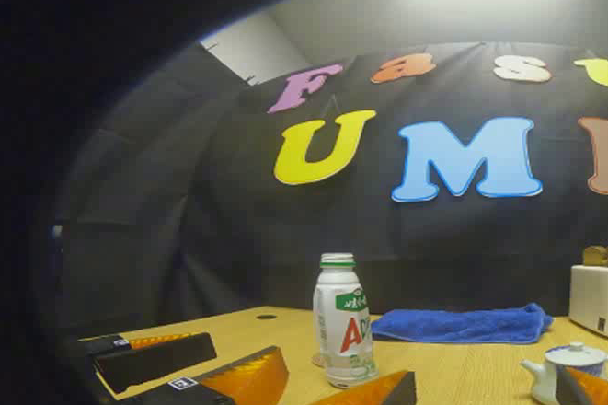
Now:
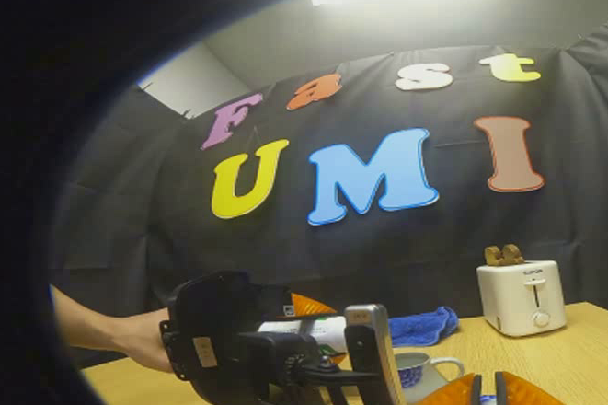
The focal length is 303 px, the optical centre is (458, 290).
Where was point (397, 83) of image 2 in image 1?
[496, 70]
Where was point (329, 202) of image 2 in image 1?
[419, 180]
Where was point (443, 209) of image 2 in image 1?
[540, 203]
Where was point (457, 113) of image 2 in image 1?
[560, 109]
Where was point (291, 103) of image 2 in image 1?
[376, 76]
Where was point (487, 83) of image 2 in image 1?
[584, 84]
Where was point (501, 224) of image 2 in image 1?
[592, 225]
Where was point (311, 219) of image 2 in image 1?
[395, 195]
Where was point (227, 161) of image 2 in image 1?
[300, 126]
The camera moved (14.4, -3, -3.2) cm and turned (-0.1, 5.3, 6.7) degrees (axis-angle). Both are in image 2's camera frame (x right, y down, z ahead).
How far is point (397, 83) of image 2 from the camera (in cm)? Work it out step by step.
In image 1: (496, 70)
Lens distortion: too large to triangulate
Estimated depth ~ 71.4 cm
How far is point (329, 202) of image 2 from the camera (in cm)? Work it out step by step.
In image 1: (419, 180)
Lens distortion: too large to triangulate
Estimated depth ~ 71.6 cm
